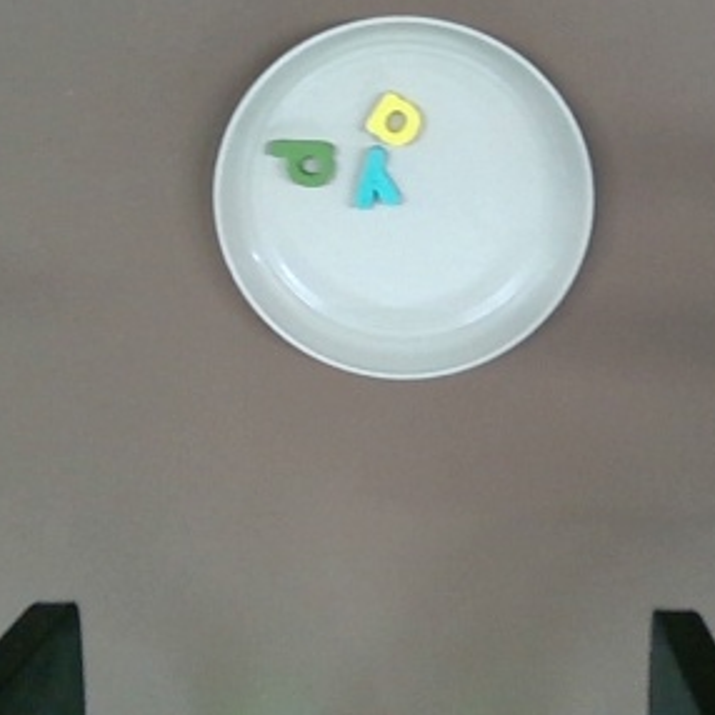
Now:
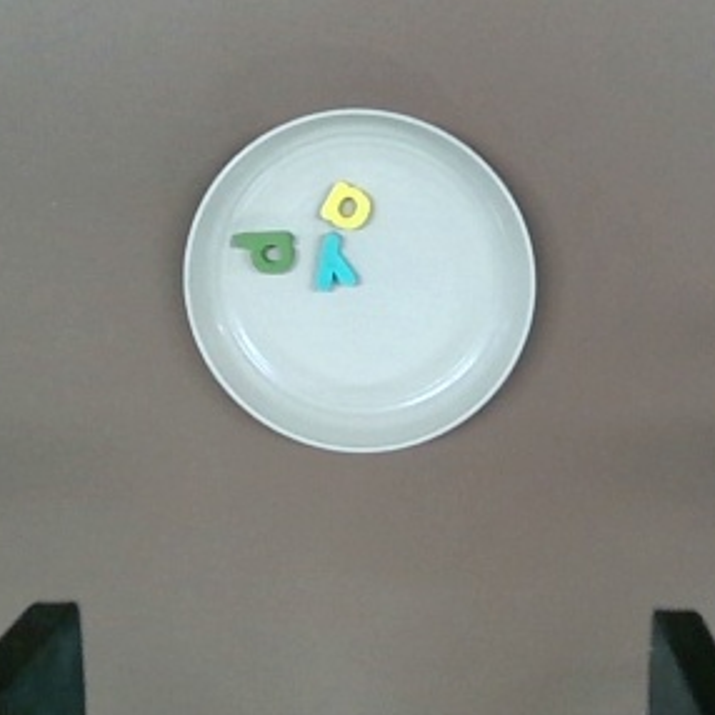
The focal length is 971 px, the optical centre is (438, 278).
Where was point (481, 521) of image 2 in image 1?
[505, 447]
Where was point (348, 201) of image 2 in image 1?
[397, 114]
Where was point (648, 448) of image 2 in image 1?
[682, 387]
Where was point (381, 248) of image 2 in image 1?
[428, 168]
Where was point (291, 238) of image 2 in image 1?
[331, 149]
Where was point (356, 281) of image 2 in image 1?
[398, 200]
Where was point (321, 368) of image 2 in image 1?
[353, 287]
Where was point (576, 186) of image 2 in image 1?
[643, 114]
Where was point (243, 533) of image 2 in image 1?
[260, 445]
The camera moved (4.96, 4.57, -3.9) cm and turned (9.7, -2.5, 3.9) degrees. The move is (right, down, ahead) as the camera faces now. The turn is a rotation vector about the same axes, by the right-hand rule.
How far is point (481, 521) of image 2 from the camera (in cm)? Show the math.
Match in image 1: (505, 447)
Lens distortion: small
Without the rotation = (505, 447) rotated by (-9.7, 2.5, -3.9) degrees = (570, 617)
Disparity in y = 617 - 521 = 96 px
Pixels from centre = 617 - 278 = 339 px
Depth = (focal length * move down - pixels from centre * move ahead) / disparity = (971 * 4.57 - 339 * (-3.9)) / 96 = (4437.47 - (-1322.1)) / 96 = 5759.57 / 96 = 60.0 cm
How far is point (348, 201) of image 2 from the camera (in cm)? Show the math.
Match in image 1: (397, 114)
Lens distortion: small
Without the rotation = (397, 114) rotated by (-9.7, 2.5, -3.9) degrees = (434, 282)
Disparity in x = 434 - 348 = 86 px
Pixels from centre = 434 - 438 = -4 px
Depth = (focal length * move right - pixels from centre * move ahead) / disparity = (971 * 4.96 - (-4) * (-3.9)) / 86 = (4816.16 - 15.6) / 86 = 4800.56 / 86 = 55.8 cm
